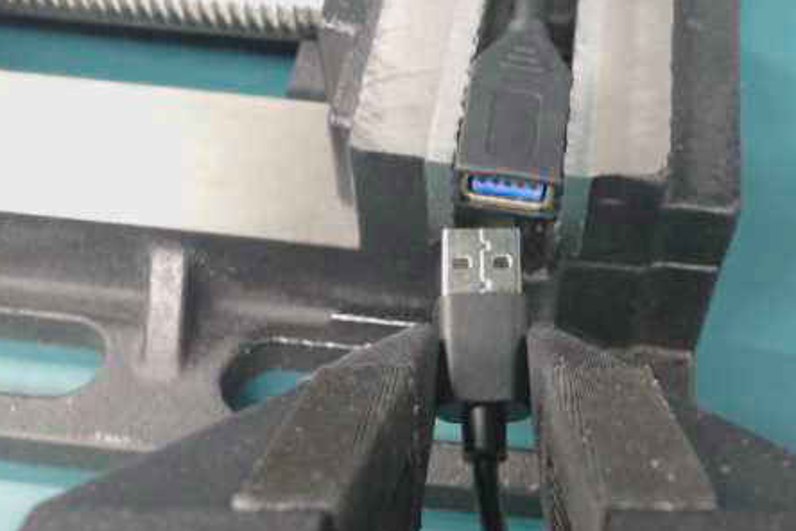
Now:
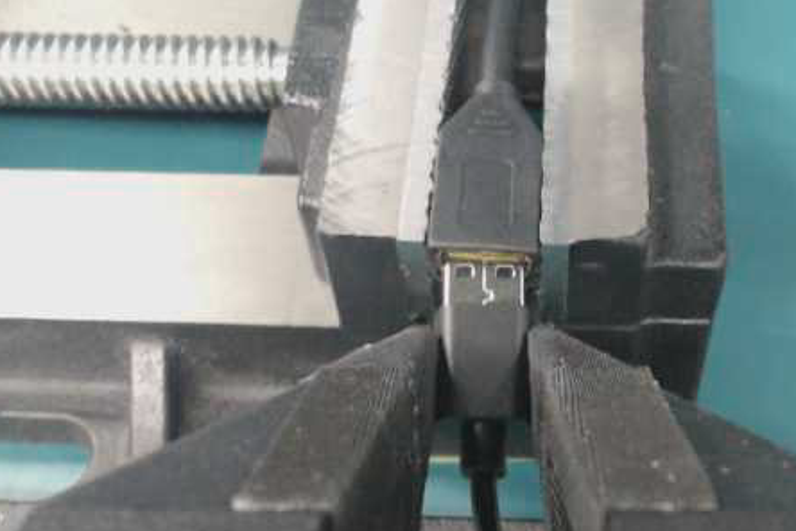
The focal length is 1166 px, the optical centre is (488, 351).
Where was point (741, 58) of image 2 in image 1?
[760, 34]
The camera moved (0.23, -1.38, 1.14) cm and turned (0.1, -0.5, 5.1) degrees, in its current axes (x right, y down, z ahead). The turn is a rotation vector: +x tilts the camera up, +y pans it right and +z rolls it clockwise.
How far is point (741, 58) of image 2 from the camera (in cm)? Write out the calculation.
Same point in image 1: (760, 34)
Lens distortion: small
With the camera's turn undone = (760, 34) rotated by (-0.1, 0.5, -5.1) degrees = (741, 12)
Disparity in y = 12 - 58 = -46 px
Pixels from centre = 12 - 351 = -339 px
Depth = (focal length · move down - pixels from centre · move ahead) / disparity = (1166 · (-1.38) - (-339) · 1.14) / (-46) = (-1609.08 - (-386.46)) / (-46) = -1222.62 / (-46) = 26.6 cm
